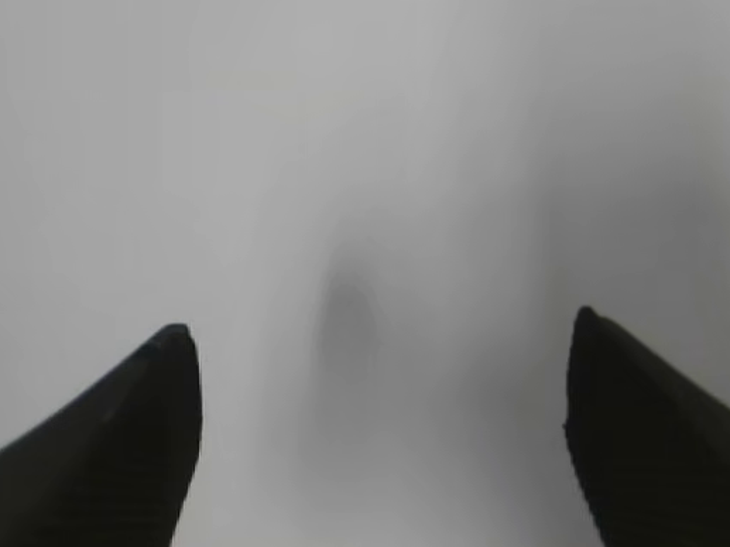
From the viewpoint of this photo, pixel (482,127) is 20.5 cm away.
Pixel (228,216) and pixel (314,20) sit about 7.0 cm from each other.
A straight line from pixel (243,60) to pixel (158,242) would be 6.5 cm long.
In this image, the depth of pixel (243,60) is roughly 22.5 cm.
